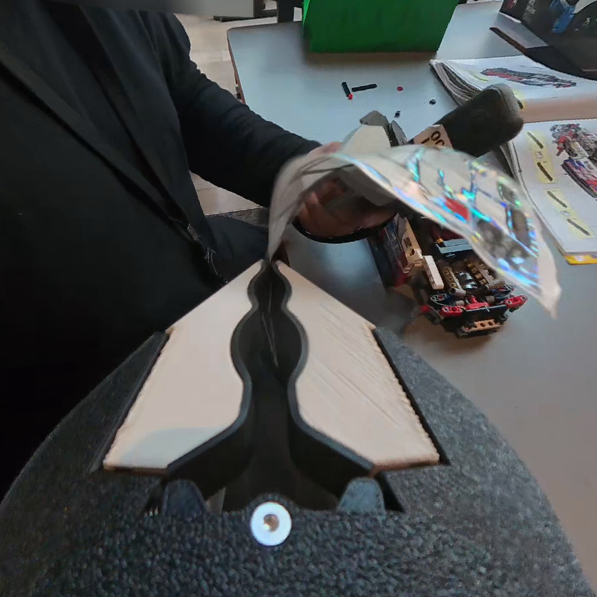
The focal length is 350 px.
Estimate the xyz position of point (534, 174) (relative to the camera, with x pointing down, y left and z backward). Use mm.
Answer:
(-170, -320, -503)

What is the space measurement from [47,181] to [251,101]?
519 mm

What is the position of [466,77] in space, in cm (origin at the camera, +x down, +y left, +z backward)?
(-37.5, -28.1, -61.5)

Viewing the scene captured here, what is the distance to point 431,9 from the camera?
2.235 feet

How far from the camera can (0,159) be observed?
180mm

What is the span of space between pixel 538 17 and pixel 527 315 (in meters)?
0.783

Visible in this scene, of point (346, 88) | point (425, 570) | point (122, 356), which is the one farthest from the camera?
point (346, 88)

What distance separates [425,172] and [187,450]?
14.8 centimetres

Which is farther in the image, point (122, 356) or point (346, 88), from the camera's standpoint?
point (346, 88)

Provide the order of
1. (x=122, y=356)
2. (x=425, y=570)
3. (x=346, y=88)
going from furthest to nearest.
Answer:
(x=346, y=88), (x=122, y=356), (x=425, y=570)

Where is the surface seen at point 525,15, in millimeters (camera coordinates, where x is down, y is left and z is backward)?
(-629, -501, -818)

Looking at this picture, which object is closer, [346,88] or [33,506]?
[33,506]

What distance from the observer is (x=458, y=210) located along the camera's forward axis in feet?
0.504

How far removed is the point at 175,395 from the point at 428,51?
906 millimetres

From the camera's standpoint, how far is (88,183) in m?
0.223

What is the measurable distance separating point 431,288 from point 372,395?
332 millimetres

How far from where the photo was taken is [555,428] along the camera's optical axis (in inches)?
12.56

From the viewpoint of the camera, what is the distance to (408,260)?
37.2cm

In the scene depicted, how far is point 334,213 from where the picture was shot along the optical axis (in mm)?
320

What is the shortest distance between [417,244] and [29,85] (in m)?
0.338

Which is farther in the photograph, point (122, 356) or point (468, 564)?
point (122, 356)

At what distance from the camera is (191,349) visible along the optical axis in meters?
0.088

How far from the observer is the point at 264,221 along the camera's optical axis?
48.1 centimetres
